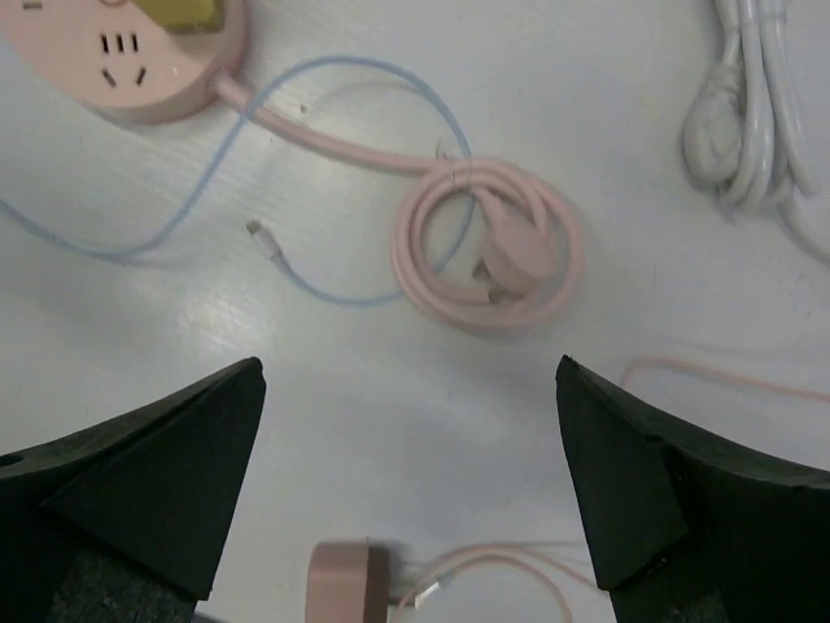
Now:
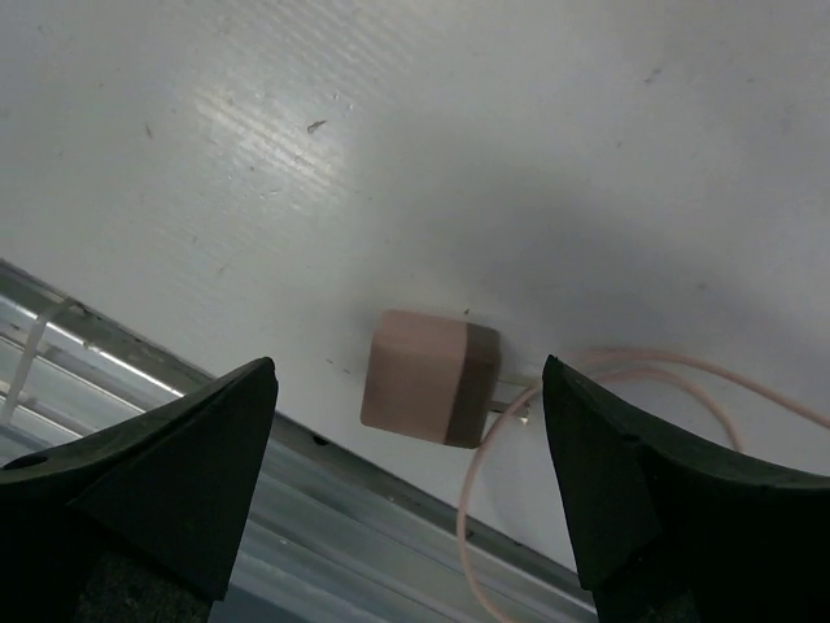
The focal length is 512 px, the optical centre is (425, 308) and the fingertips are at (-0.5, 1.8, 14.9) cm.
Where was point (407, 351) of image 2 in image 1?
[331, 577]
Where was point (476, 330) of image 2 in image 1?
[374, 551]
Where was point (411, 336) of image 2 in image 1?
[333, 566]
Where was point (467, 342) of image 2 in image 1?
[368, 562]
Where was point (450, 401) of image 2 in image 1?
[361, 608]
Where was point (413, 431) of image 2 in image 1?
out of view
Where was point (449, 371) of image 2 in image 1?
[358, 587]
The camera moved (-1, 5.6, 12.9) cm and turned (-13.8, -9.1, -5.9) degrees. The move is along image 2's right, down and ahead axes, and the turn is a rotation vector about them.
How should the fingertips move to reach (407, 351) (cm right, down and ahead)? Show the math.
Match in image 1: (331, 577)
Lens distortion: small
Without the rotation = (331, 577) rotated by (13.8, 9.1, 5.9) degrees = (400, 426)
Disparity in y = 426 − 351 = 75 px
Pixels from centre = 426 − 308 = 118 px
Depth = (focal length × move down − pixels from centre × move ahead) / disparity = (512 × 5.6 − 118 × 12.9) / 75 = (2867.2 − 1522.2) / 75 = 1345 / 75 = 17.9 cm
Right of the camera = (x − centre x) × depth / focal length = (407 − 425) × 17.9 / 512 = -0.6 cm
Down from the camera = (y − centre y) × depth / focal length = (351 − 308) × 17.9 / 512 = 1.5 cm
From the fingertips = (right, down, depth) − fingertips = (-0.6, 1.5, 17.9) − (-0.5, 1.8, 14.9) = (-0.1, -0.3, 3.0) cm
Between the fingers? no
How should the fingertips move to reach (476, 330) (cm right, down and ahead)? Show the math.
Match in image 1: (374, 551)
Lens distortion: small
Without the rotation = (374, 551) rotated by (13.8, 9.1, 5.9) degrees = (440, 410)
Disparity in y = 410 − 330 = 80 px
Pixels from centre = 410 − 308 = 102 px
Depth = (focal length × move down − pixels from centre × move ahead) / disparity = (512 × 5.6 − 102 × 12.9) / 80 = (2867.2 − 1315.8) / 80 = 1551.4 / 80 = 19.4 cm
Right of the camera = (x − centre x) × depth / focal length = (476 − 425) × 19.4 / 512 = 1.9 cm
Down from the camera = (y − centre y) × depth / focal length = (330 − 308) × 19.4 / 512 = 0.8 cm
From the fingertips = (right, down, depth) − fingertips = (1.9, 0.8, 19.4) − (-0.5, 1.8, 14.9) = (2.4, -1.0, 4.5) cm
Between the fingers? no
